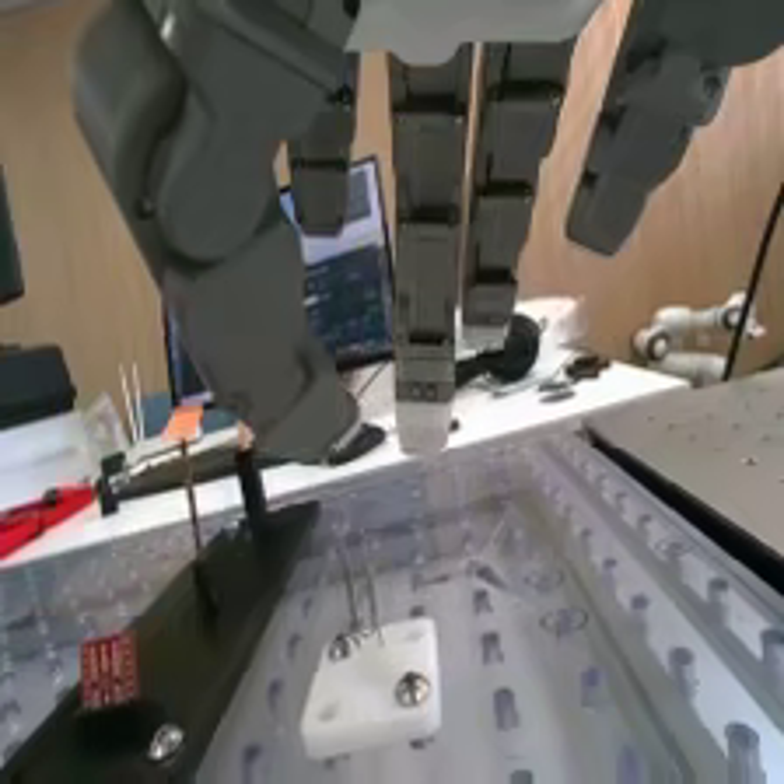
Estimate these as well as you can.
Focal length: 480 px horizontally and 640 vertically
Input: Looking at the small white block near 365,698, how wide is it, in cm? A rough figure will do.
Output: around 4 cm
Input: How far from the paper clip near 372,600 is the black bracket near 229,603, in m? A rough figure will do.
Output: around 0.07 m
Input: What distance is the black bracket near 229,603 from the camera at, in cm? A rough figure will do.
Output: around 21 cm
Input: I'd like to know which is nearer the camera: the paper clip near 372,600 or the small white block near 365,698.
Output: the small white block
